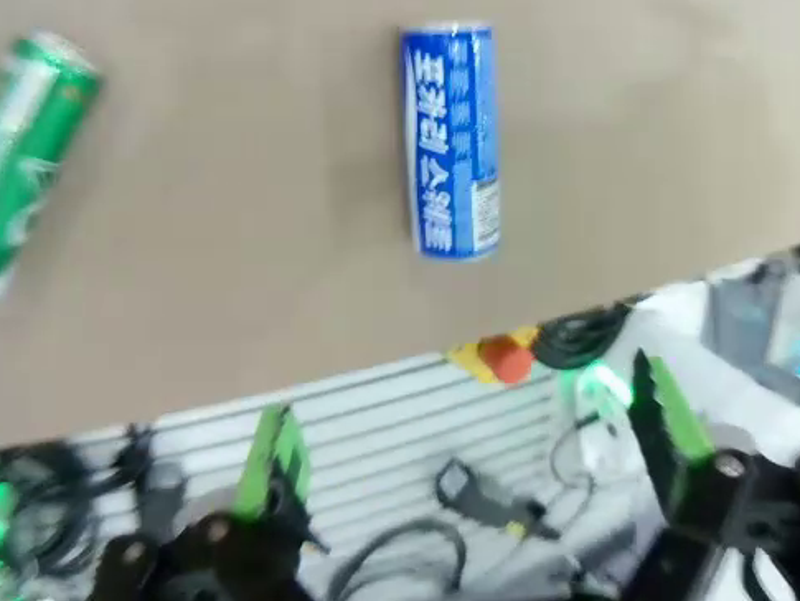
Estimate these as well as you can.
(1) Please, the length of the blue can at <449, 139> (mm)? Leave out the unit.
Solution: 129
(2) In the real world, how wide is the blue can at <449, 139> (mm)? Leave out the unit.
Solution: 51
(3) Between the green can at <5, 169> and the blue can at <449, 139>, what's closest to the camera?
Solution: green can
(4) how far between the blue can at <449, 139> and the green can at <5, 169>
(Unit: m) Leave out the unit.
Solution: 0.225
